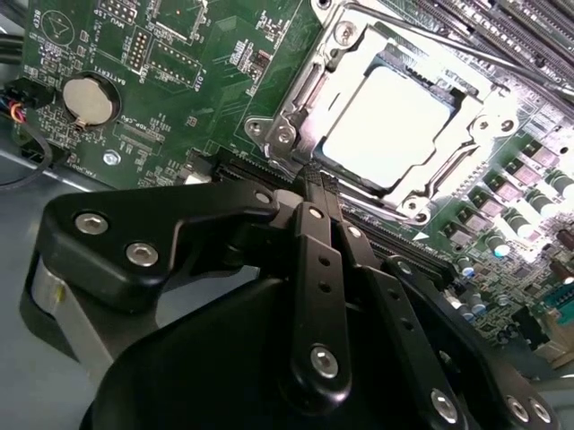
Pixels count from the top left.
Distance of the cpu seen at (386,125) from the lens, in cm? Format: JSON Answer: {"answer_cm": 14.6}
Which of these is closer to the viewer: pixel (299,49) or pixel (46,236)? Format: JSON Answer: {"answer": "pixel (46,236)"}
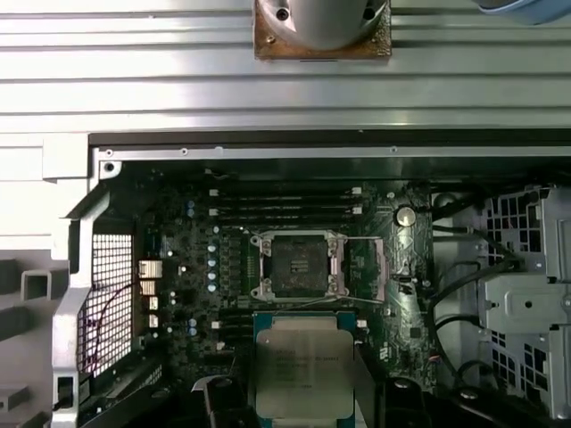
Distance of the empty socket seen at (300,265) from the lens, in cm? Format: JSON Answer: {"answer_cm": 37.4}
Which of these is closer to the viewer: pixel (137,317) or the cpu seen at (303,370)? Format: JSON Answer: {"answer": "cpu seen at (303,370)"}
